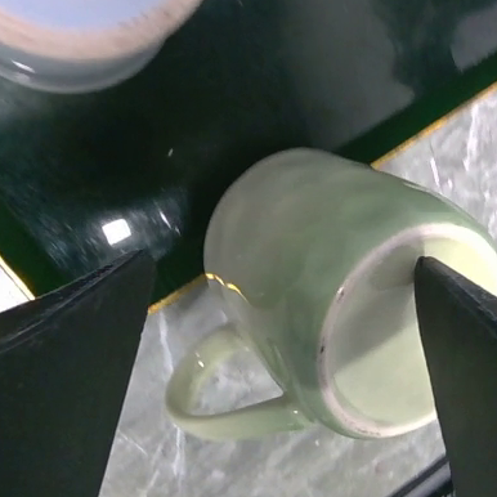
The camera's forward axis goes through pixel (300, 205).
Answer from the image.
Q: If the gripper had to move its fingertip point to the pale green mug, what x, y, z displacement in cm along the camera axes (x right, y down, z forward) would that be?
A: (1.1, -0.9, -0.6)
